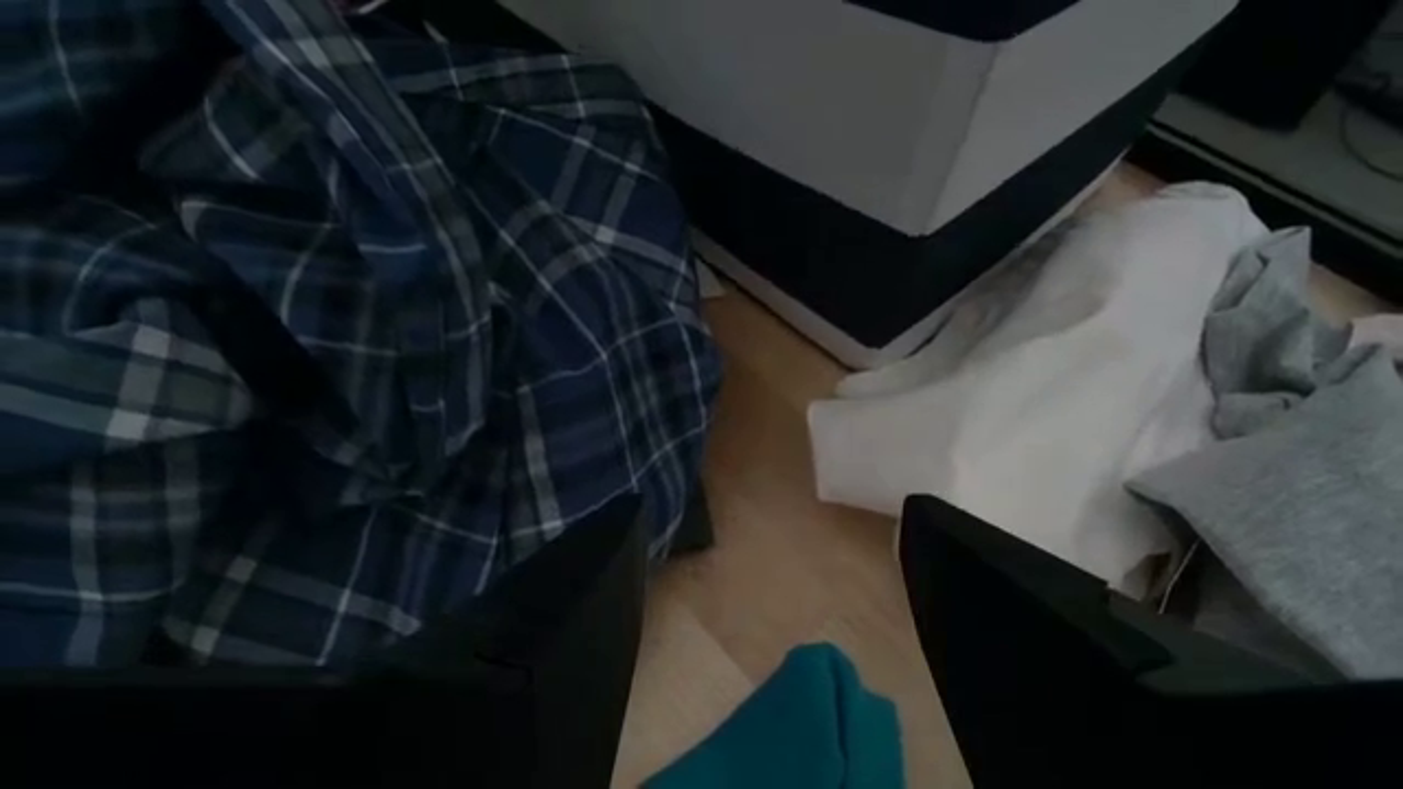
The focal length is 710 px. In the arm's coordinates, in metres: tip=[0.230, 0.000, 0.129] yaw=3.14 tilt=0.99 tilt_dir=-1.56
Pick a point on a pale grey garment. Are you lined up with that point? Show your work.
Pale grey garment: at (1287, 494)
Where the gripper would land if it went straight down: (749, 712)
Error right in the image ≈ 0.140 m
Error up in the image ≈ 0.038 m
Image right, in the arm's axes = (cos(yaw), sin(yaw)) = (cos(3.14), sin(3.14)) = (-1.000, 0.002)
Image up, in the arm's axes = (-sin(yaw), cos(yaw)) = (-0.002, -1.000)
Move = error right × image right + error up × image up = 0.140 × (-1.000, 0.002) + 0.038 × (-0.002, -1.000) = (-0.140, -0.038) m
New position = tip + move = (0.230, 0.000) + (-0.140, -0.038) = (0.090, -0.038) m
Distance to move = √((-0.140)² + (-0.038)²) = 0.145 m
Lined up (within 0.02 m)? 0.145 ≥ 0.02, so no
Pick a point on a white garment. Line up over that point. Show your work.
White garment: at (1048, 397)
Where the gripper would land if it went straight down: (749, 712)
Error right in the image ≈ 0.092 m
Error up in the image ≈ 0.078 m
Image right, in the arm's axes = (cos(yaw), sin(yaw)) = (cos(3.14), sin(3.14)) = (-1.000, 0.002)
Image up, in the arm's axes = (-sin(yaw), cos(yaw)) = (-0.002, -1.000)
Move = error right × image right + error up × image up = 0.092 × (-1.000, 0.002) + 0.078 × (-0.002, -1.000) = (-0.092, -0.078) m
New position = tip + move = (0.230, 0.000) + (-0.092, -0.078) = (0.138, -0.078) m
Distance to move = √((-0.092)² + (-0.078)²) = 0.121 m
Lined up before moving (within 0.02 m)? 0.121 ≥ 0.02, so no
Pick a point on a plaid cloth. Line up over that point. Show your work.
Plaid cloth: at (358, 360)
Where the gripper would land if it went straight down: (749, 712)
Error right in the image ≈ -0.085 m
Error up in the image ≈ 0.046 m
Image right, in the arm's axes = (cos(yaw), sin(yaw)) = (cos(3.14), sin(3.14)) = (-1.000, 0.002)
Image up, in the arm's axes = (-sin(yaw), cos(yaw)) = (-0.002, -1.000)
Move = error right × image right + error up × image up = -0.085 × (-1.000, 0.002) + 0.046 × (-0.002, -1.000) = (0.085, -0.046) m
New position = tip + move = (0.230, 0.000) + (0.085, -0.046) = (0.315, -0.046) m
Distance to move = √(0.085² + (-0.046)²) = 0.097 m
Lined up before moving (within 0.02 m)? 0.097 ≥ 0.02, so no
